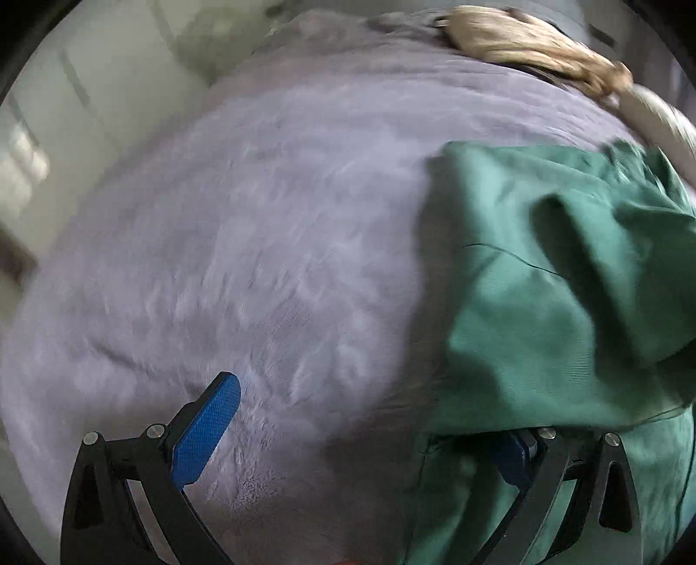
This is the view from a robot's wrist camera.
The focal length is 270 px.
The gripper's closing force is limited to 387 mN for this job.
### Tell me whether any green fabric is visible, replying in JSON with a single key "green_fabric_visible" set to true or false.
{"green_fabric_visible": true}

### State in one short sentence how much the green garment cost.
The photo can't tell me what the green garment cost.

### Tell me if the shirt @ (543, 304) is nearer to the camera than 37 millimetres. True or false?
false

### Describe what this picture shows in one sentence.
A gripper with two dark fingers and blue pads reaches toward a folded green garment on a soft purplish-grey surface, with a tan bundle of cloth in the background.

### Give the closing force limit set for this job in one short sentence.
The closing force limit is 387 mN.

